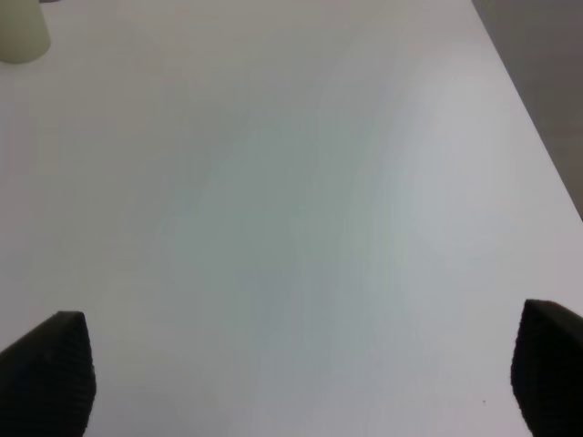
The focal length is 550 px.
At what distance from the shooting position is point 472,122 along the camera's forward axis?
487 millimetres

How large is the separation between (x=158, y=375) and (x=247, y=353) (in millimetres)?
55

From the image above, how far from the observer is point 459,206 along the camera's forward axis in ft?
1.40

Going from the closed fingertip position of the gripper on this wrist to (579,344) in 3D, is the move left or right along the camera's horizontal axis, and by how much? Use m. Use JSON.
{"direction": "right", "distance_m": 0.046}

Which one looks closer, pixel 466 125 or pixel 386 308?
pixel 386 308

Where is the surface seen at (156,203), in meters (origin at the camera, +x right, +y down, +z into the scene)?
(-0.102, -0.014, 0.420)

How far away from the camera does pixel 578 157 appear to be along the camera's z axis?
964 millimetres

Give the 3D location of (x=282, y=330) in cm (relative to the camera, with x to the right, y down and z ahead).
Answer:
(-0.4, 7.0, 35.6)

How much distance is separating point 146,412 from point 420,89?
1.200 ft

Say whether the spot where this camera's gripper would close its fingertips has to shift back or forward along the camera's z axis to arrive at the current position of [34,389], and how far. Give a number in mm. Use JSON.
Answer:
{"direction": "back", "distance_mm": 25}

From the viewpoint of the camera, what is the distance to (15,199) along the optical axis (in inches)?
16.55

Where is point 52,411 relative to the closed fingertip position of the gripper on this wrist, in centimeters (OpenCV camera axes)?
(-4.8, 0.4, -1.9)

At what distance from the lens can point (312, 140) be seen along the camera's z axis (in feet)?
1.53

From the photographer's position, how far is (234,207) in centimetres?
42.0

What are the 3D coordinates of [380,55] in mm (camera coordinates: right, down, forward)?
(90, -164, 545)

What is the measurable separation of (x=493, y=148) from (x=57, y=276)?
1.169ft

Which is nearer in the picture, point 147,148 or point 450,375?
point 450,375

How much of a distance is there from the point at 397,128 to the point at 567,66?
50.5 cm

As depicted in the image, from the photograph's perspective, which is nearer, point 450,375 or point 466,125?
point 450,375

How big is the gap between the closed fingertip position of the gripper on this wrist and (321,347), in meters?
0.24

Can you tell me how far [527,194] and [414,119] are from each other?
0.12 meters

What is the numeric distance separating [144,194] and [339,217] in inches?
5.96

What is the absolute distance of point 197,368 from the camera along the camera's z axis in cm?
33.9

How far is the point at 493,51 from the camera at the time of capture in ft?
1.81

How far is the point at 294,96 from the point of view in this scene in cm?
50.3
